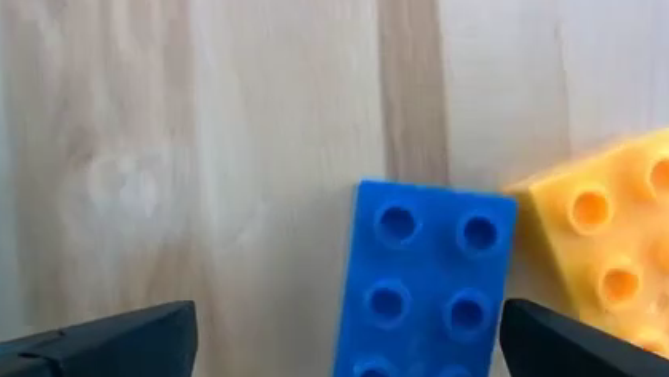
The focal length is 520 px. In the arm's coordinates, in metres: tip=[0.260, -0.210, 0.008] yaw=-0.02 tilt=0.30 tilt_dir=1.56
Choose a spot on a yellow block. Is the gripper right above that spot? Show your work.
Yellow block: pixel (641, 262)
Going straight down, the gripper lands at: (351, 324)
Error right in the image ≈ 0.056 m
Error up in the image ≈ 0.014 m
Image right, in the arm's axes = (cos(yaw), sin(yaw)) = (cos(-0.02), sin(-0.02)) = (1.000, -0.020)
Image up, in the arm's axes = (-sin(yaw), cos(yaw)) = (0.020, 1.000)
Move = error right * image right + error up * image up = 0.056 * (1.000, -0.020) + 0.014 * (0.020, 1.000) = (0.056, 0.013) m
New position = tip + move = (0.260, -0.210) + (0.056, 0.013) = (0.316, -0.197) m
Length of the move = sqrt(0.056^2 + 0.013^2) = 0.057 m
Lined up (within 0.02 m)? 0.057 >= 0.02, so no
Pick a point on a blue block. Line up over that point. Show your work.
Blue block: pixel (415, 339)
Going straight down, the gripper lands at: (351, 324)
Error right in the image ≈ 0.011 m
Error up in the image ≈ -0.001 m
Image right, in the arm's axes = (cos(yaw), sin(yaw)) = (cos(-0.02), sin(-0.02)) = (1.000, -0.020)
Image up, in the arm's axes = (-sin(yaw), cos(yaw)) = (0.020, 1.000)
Move = error right * image right + error up * image up = 0.011 * (1.000, -0.020) + (-0.001) * (0.020, 1.000) = (0.011, -0.001) m
New position = tip + move = (0.260, -0.210) + (0.011, -0.001) = (0.271, -0.211) m
Length of the move = sqrt(0.011^2 + (-0.001)^2) = 0.011 m
Lined up already (within 0.02 m)? 0.011 < 0.02, so yes
